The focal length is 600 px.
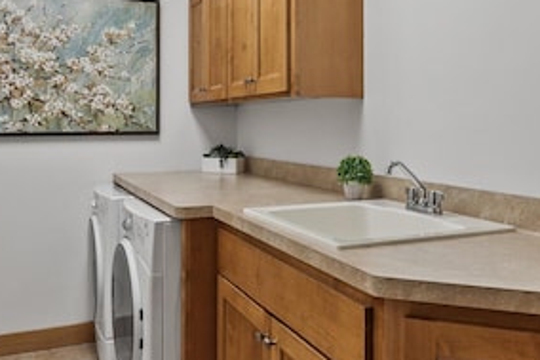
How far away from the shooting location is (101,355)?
10.0 ft

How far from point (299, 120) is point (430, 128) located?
1014 mm

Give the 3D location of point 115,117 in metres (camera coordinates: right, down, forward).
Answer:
(-0.87, -0.37, 3.46)

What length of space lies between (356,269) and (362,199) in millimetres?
1084

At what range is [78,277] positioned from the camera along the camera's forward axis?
349 cm

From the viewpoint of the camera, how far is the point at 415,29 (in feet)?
6.75

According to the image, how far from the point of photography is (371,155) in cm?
237

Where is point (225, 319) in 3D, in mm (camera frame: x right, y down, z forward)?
(-145, 458, 2114)

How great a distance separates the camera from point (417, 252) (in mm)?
1406

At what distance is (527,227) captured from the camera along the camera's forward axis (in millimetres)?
1643

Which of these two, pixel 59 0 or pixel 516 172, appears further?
pixel 59 0

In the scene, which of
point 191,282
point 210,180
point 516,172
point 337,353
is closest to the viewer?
point 337,353

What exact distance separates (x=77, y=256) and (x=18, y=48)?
1.17 m

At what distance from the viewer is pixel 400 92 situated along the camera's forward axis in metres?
2.17

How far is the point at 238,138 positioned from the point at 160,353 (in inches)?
69.2

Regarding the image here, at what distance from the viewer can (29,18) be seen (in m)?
3.22

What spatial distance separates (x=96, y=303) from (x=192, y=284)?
1.23m

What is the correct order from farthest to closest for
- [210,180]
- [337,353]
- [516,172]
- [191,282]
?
[210,180], [191,282], [516,172], [337,353]

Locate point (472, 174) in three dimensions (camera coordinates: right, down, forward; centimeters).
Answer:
(63, -2, 185)

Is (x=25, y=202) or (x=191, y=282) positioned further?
(x=25, y=202)

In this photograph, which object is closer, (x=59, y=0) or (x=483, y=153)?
(x=483, y=153)

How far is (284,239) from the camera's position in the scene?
1562 millimetres

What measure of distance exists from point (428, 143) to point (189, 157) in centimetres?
194
